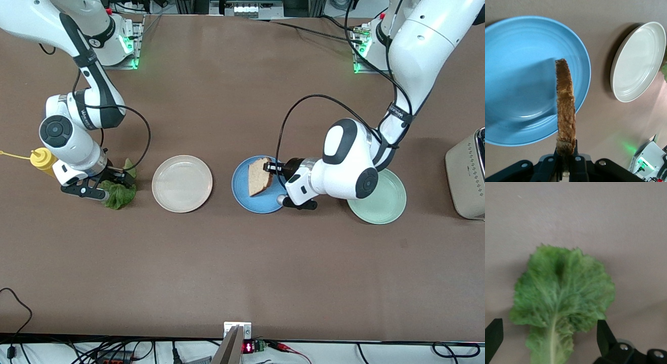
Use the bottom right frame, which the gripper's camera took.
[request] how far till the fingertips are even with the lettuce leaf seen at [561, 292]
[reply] approximately 29 millimeters
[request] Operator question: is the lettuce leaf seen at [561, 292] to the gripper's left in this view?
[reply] nope
